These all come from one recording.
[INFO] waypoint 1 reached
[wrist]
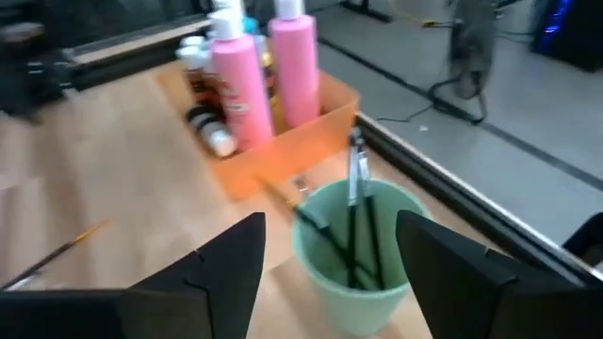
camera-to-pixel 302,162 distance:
355 millimeters
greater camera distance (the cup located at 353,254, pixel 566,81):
pixel 566,81
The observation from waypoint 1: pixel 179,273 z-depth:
62 millimeters
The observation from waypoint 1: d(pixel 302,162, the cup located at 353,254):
163 millimeters
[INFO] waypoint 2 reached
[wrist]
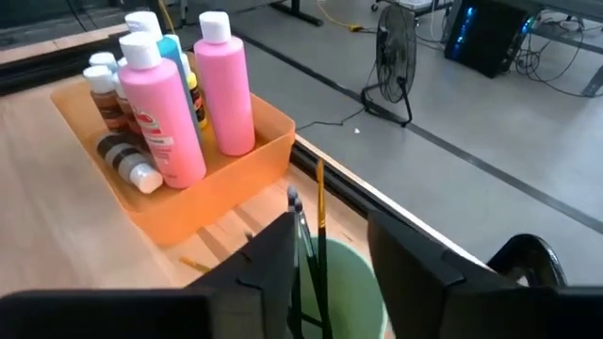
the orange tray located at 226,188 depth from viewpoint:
301 millimeters
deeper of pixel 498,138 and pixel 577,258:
pixel 498,138
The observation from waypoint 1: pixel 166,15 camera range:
3170 millimeters
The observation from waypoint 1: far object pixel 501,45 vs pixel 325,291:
pixel 501,45
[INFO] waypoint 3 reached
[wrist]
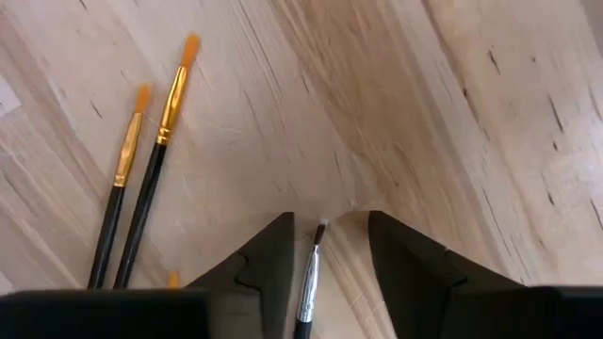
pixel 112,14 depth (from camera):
100 millimeters
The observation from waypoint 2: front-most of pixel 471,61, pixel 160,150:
pixel 160,150
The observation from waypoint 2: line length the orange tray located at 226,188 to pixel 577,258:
1551 millimeters
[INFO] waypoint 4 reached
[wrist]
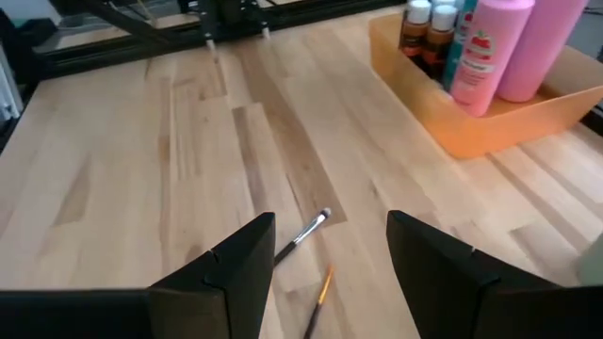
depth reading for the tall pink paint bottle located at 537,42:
344 millimeters
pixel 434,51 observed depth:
406 millimeters
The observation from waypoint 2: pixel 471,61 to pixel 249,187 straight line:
2555 millimeters
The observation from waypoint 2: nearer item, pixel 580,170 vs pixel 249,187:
pixel 249,187
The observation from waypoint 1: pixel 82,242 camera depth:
314 millimeters
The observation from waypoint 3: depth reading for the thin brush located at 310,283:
117 millimeters
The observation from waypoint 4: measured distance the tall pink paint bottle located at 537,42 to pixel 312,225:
328 millimeters
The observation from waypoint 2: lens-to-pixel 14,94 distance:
474 millimeters
